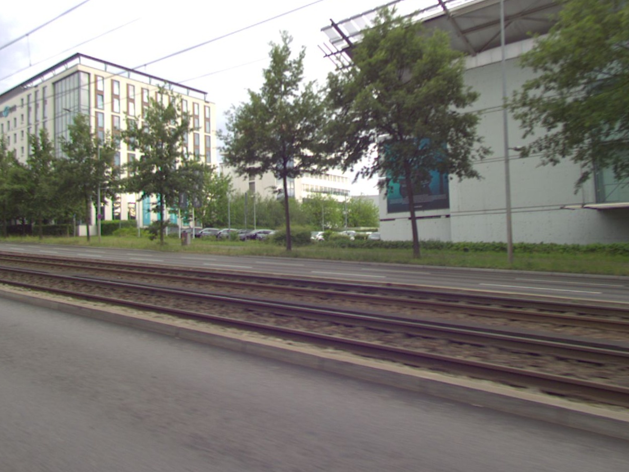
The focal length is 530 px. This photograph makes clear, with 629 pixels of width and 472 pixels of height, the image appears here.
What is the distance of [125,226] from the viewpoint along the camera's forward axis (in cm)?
7158

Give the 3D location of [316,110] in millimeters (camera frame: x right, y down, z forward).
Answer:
(60, -6562, 28201)

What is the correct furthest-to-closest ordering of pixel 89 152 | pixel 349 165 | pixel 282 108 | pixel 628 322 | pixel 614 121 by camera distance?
pixel 89 152 → pixel 282 108 → pixel 349 165 → pixel 614 121 → pixel 628 322

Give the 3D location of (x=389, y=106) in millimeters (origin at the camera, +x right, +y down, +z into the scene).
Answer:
(3309, -5597, 23288)

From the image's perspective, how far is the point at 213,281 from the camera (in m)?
15.3

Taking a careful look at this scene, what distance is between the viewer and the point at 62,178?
4809cm

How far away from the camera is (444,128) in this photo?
2565cm

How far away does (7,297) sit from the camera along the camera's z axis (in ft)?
33.0

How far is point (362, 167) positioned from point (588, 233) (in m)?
16.9

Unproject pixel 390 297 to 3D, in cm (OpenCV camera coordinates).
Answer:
(163, 129, 1156)

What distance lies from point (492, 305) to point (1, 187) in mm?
65534

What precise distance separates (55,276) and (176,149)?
92.0 feet

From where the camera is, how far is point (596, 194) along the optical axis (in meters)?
34.0

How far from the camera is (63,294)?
10974 millimetres

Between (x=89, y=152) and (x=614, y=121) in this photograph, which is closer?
(x=614, y=121)

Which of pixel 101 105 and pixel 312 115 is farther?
pixel 101 105

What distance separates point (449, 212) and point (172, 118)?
74.1ft

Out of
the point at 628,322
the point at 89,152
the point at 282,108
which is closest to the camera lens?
the point at 628,322

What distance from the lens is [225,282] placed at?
42.6ft

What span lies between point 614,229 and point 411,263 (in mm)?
17107

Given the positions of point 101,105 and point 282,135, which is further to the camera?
point 101,105

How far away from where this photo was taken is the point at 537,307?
994 centimetres

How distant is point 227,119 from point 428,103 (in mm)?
13414
